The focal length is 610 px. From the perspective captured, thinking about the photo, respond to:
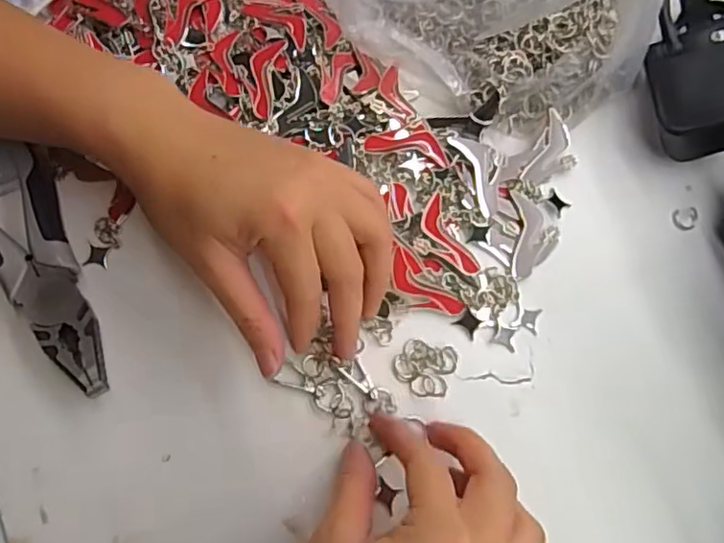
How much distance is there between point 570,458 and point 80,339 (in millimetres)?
248

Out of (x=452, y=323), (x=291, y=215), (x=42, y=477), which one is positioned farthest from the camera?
(x=452, y=323)

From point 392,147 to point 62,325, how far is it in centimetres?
19.6

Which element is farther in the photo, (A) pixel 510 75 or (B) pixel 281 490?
(A) pixel 510 75

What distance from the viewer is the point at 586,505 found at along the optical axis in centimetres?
32.2

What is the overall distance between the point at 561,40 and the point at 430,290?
15.8cm

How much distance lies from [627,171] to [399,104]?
134mm

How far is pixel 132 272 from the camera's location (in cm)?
31.5

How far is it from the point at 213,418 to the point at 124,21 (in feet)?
0.754

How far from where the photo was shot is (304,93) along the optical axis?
0.337 m

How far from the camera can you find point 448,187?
13.43 inches

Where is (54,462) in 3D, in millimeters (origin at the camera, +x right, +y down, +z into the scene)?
(-150, 92, 283)

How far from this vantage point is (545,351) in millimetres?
337

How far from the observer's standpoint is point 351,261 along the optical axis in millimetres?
277

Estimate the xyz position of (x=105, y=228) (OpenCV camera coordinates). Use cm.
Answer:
(-13.9, -2.3, 31.0)

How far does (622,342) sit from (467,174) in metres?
0.119

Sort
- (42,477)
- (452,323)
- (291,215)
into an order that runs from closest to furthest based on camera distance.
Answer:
1. (291,215)
2. (42,477)
3. (452,323)

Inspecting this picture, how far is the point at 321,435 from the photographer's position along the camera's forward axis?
30.8 cm

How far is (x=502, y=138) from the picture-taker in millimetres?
360

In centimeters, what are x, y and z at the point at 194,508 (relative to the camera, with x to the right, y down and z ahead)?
(-8.1, 11.3, 29.0)

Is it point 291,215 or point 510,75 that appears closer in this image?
point 291,215

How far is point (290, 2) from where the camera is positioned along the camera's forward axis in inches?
14.05

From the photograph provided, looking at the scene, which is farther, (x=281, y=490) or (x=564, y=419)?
(x=564, y=419)
